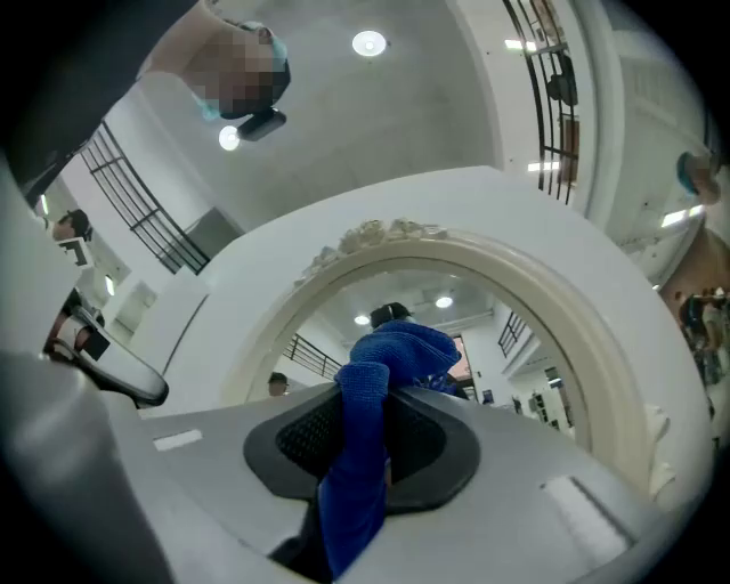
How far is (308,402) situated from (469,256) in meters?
0.251

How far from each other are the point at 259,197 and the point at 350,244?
4.533m

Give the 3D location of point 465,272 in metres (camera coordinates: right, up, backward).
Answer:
(0.151, 0.035, -0.235)

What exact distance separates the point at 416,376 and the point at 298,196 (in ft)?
15.035

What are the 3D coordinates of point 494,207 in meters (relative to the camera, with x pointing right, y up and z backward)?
(0.300, 0.205, -0.320)

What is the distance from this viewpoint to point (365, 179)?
11.048 feet

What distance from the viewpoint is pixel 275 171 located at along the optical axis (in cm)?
299.0

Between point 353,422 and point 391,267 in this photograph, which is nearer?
point 353,422

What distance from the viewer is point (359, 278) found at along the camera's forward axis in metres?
0.359

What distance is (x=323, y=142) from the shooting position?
263.4 cm

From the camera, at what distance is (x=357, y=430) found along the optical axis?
81 millimetres

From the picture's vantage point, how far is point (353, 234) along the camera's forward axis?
1.098 feet

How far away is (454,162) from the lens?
2.882 meters

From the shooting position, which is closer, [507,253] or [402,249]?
[507,253]

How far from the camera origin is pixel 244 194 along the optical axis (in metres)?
3.221

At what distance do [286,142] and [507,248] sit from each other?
4070mm

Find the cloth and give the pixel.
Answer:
(367, 457)

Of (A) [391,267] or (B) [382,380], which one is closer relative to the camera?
(B) [382,380]

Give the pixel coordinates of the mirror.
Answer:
(456,309)
